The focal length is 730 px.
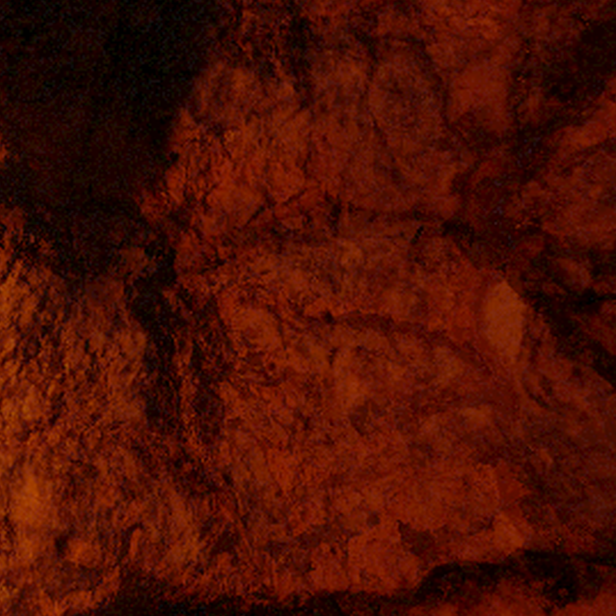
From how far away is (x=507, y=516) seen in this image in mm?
1581

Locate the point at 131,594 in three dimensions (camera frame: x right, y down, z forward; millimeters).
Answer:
(-448, 718, 1776)

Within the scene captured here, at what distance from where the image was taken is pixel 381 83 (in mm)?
1870

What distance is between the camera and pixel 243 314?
190 cm

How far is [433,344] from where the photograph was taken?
5.65 ft

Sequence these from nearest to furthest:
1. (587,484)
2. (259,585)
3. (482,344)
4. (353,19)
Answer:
(587,484) → (482,344) → (259,585) → (353,19)

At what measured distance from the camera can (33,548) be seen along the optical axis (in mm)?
1800

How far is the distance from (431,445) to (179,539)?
0.67m

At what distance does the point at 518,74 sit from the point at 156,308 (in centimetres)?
103

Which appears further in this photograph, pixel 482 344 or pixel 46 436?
pixel 46 436

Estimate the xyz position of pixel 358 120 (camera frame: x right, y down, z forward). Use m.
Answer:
(0.11, -0.47, 1.88)

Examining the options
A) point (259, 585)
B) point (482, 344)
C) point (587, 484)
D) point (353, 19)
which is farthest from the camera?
point (353, 19)

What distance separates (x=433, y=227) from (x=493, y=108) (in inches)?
11.4

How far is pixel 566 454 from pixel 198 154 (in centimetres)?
114

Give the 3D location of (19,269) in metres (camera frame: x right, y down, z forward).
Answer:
(-0.76, -0.10, 1.83)

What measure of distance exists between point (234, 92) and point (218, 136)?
0.12 metres

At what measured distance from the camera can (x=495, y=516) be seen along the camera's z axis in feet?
5.22

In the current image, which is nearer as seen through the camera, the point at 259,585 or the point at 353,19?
the point at 259,585

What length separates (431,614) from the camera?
1.65 metres

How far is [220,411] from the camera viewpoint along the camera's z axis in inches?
73.8

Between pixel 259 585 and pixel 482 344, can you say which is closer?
pixel 482 344

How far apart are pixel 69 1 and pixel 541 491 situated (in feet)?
5.31

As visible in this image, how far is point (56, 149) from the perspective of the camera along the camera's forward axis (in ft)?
6.15
